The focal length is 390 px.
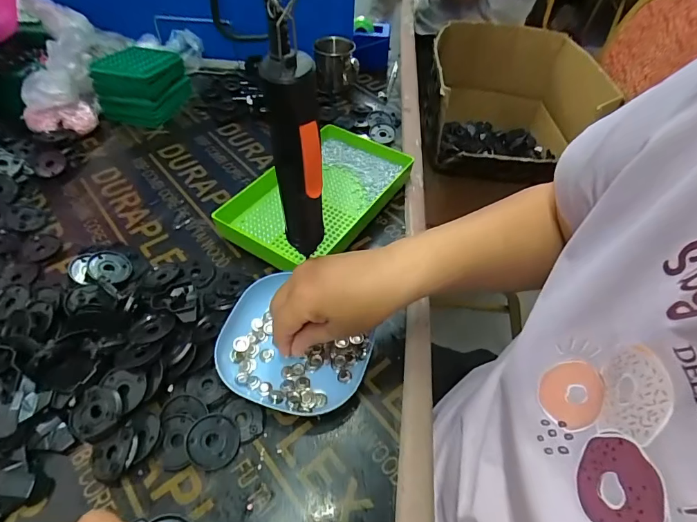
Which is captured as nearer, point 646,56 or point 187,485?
point 187,485

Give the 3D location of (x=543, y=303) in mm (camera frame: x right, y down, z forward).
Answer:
(135, 30, 274)

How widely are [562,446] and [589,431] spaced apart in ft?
0.06

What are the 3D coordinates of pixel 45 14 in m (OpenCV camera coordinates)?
(-0.456, -0.369, 0.595)

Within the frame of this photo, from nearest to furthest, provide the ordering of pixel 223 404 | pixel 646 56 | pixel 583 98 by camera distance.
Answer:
pixel 223 404, pixel 646 56, pixel 583 98

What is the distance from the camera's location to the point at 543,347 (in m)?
0.24

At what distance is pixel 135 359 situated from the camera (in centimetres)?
35.4

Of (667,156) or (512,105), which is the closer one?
(667,156)

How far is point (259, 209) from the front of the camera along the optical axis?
1.669ft

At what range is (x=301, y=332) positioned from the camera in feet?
1.08

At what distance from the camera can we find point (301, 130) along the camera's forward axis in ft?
0.79

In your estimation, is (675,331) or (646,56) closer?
(675,331)

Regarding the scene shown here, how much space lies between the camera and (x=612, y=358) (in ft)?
0.67

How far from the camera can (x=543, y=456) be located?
21.5 cm

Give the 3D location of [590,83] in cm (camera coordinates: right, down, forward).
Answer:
(59.9, -43.9, 99.7)

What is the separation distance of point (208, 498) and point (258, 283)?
0.20m

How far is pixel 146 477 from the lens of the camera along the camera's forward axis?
313mm

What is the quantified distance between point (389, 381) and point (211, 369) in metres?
0.17

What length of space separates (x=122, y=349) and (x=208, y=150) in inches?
13.84

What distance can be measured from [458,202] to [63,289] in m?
0.68

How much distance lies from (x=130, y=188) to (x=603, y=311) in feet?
1.84

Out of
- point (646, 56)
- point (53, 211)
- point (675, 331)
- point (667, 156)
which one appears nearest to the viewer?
point (675, 331)

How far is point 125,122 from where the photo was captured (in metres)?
0.65
